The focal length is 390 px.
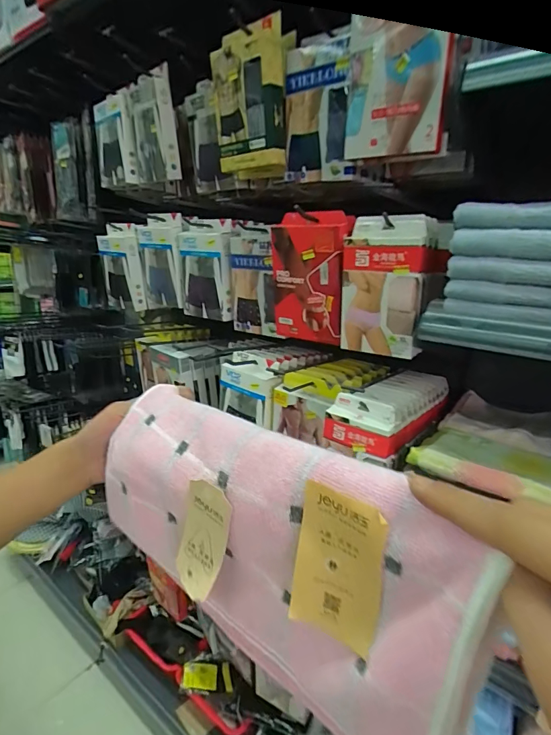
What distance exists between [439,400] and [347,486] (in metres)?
0.624

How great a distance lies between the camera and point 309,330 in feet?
2.228

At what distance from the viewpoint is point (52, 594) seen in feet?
5.687

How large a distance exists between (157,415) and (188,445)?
0.212 feet

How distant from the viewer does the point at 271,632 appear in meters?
0.273

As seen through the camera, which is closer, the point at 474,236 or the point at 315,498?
the point at 315,498

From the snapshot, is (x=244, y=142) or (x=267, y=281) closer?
(x=244, y=142)

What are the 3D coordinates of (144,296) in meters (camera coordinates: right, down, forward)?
(-0.335, -0.182, 0.991)

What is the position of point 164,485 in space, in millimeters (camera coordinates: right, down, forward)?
(-88, 94, 309)

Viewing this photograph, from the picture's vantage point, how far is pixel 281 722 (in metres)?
1.067

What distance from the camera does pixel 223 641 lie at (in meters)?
1.041

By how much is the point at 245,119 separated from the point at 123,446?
57.3 cm

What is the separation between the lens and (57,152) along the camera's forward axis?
104.0 centimetres

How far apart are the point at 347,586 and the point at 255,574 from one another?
86 mm

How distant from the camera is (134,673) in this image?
4.545ft

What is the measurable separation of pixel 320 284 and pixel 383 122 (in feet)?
0.759

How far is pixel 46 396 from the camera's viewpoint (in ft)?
5.717

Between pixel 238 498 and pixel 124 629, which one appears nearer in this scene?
pixel 238 498

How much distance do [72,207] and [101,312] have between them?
48.9 centimetres

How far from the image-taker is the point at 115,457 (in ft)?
1.190

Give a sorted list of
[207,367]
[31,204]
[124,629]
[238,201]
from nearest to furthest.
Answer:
1. [238,201]
2. [207,367]
3. [31,204]
4. [124,629]

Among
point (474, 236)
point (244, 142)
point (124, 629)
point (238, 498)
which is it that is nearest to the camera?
point (238, 498)

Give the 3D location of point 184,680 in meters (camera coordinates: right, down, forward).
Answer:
(-0.285, 0.978, 1.207)
